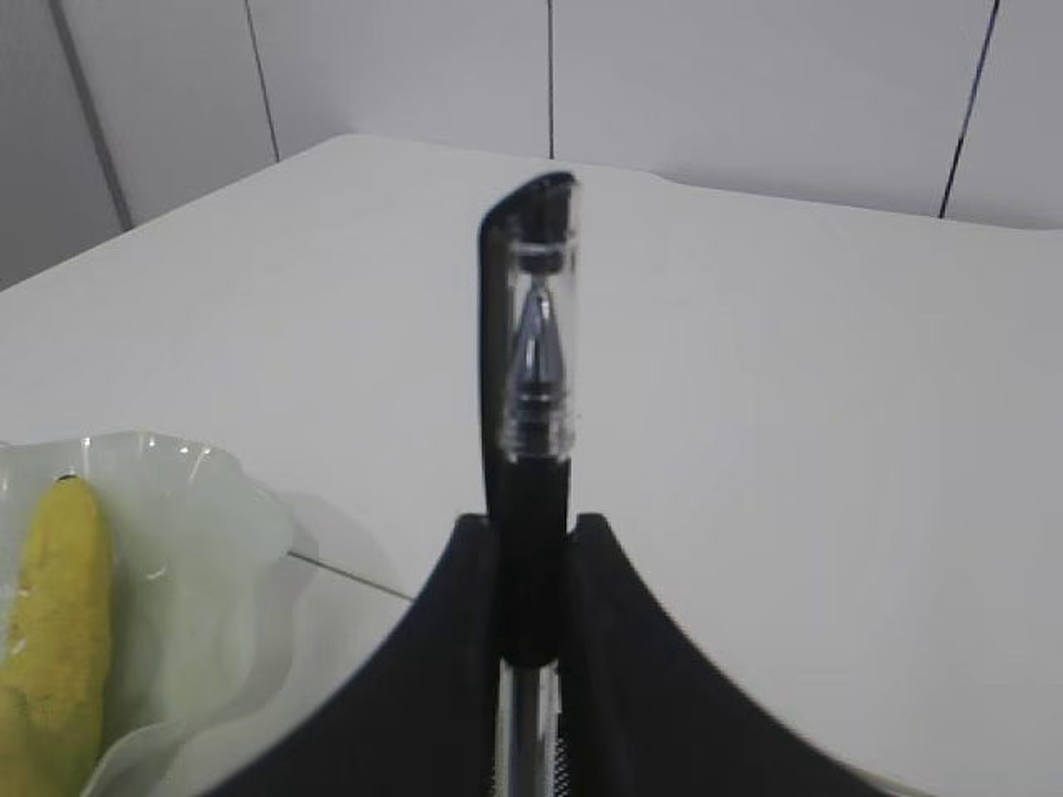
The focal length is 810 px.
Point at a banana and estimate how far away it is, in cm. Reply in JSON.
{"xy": [53, 671], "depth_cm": 31.6}
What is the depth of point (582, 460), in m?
0.472
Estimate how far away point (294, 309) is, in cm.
64.4
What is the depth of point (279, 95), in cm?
104.5
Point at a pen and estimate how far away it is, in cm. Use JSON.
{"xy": [529, 231], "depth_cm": 10.2}
